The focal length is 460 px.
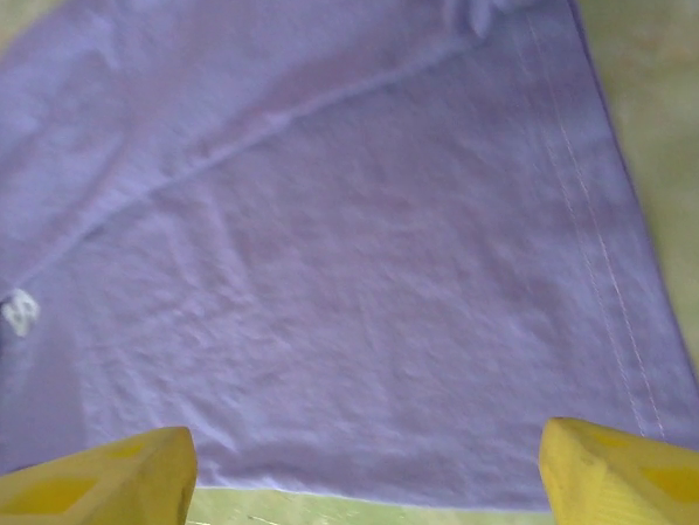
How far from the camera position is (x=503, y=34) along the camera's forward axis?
0.168 m

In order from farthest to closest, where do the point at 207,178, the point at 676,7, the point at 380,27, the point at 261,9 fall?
the point at 207,178
the point at 261,9
the point at 380,27
the point at 676,7

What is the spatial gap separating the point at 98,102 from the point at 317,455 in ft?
0.744

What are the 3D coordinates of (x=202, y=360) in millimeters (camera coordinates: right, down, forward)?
(-79, 53, 245)

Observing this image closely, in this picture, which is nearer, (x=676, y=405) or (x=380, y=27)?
(x=676, y=405)

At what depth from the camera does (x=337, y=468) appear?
0.708 ft

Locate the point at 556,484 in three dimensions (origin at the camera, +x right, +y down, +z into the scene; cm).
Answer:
(4.0, 4.3, 8.6)

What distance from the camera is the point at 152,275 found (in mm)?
254

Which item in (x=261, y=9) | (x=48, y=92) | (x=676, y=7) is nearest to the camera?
(x=676, y=7)

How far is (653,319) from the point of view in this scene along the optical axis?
0.512 feet

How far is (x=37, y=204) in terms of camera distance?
290 millimetres

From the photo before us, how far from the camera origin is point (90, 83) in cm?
26.1

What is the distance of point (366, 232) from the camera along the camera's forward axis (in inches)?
7.82

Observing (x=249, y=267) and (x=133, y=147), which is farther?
(x=133, y=147)

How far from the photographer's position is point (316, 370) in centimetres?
21.6

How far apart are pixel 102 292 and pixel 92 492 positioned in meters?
0.234

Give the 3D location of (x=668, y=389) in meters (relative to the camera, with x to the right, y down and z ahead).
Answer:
(0.112, 0.045, 0.156)

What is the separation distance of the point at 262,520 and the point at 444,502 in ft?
0.337

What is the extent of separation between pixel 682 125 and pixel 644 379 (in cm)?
8.8

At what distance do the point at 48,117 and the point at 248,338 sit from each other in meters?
0.189

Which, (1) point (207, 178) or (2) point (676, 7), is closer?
(2) point (676, 7)

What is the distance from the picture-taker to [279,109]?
0.211 meters

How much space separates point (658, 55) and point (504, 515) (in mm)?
181
